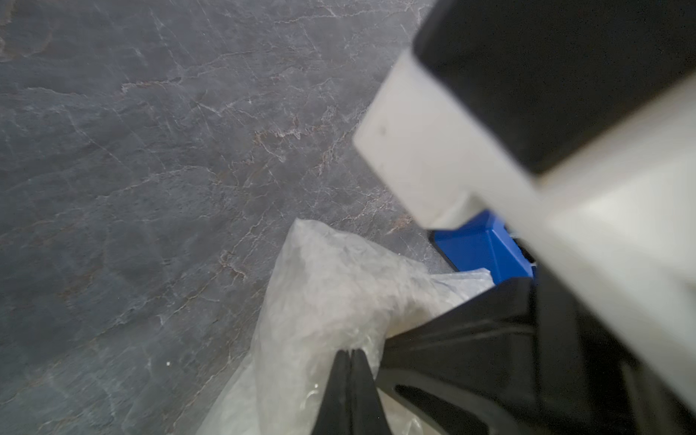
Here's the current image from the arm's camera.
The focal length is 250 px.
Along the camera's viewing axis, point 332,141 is 22.3 centimetres out.
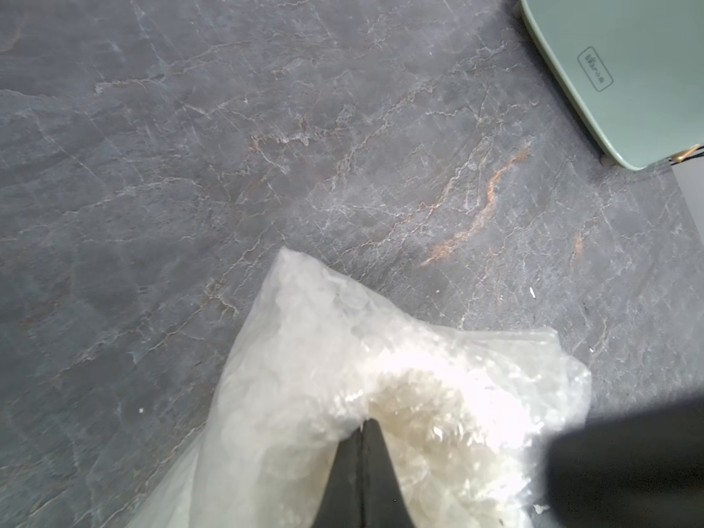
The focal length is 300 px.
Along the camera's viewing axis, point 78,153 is 14.8 centimetres out.
